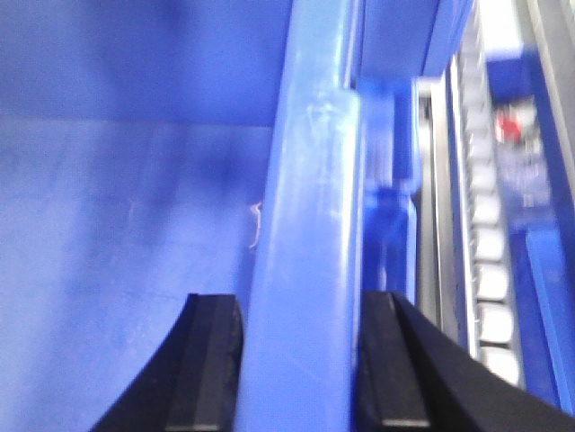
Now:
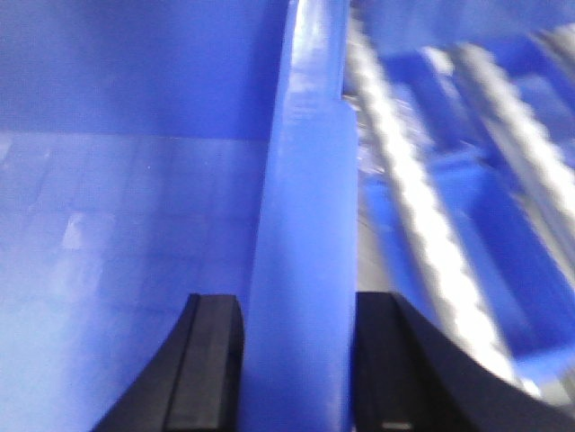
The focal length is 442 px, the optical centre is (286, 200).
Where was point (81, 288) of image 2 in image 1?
[150, 286]
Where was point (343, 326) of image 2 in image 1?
moved
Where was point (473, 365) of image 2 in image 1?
on the gripper
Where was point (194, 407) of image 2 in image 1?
on the gripper
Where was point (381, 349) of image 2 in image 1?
on the gripper
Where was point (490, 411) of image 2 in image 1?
on the gripper
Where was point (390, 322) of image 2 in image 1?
on the gripper
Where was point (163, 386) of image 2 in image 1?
on the gripper
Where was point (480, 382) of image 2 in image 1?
on the gripper
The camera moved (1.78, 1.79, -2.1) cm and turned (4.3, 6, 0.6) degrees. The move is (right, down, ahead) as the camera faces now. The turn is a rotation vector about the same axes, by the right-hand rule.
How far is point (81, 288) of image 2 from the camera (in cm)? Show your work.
Match in image 1: (150, 286)
Lens distortion: small
Corrected for the turn = (150, 286) rotated by (-4.3, -6, -0.6) degrees = (96, 327)
Parallax in y = 327 - 288 = 39 px
Pixels from centre = 327 - 200 = 127 px
Depth = (focal length * move down - pixels from centre * move ahead) / parallax = (442 * 1.79 - 127 * (-2.1)) / 39 = (791.18 - (-266.7)) / 39 = 1057.88 / 39 = 27.1 cm
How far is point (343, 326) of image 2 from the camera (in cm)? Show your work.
Match in image 1: it moved, so can't triangulate
Depth: about 9.8 cm
